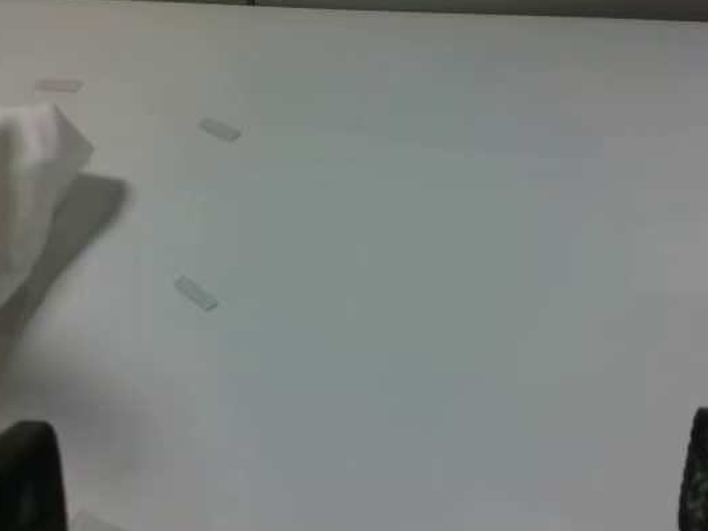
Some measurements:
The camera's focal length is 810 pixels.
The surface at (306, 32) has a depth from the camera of 65.5 centimetres.
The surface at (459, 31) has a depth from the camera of 65.9 centimetres.
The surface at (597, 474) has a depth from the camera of 39.6 centimetres.
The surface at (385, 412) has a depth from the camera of 40.8 centimetres.
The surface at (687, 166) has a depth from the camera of 55.1 centimetres.
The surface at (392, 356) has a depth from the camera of 42.3 centimetres.
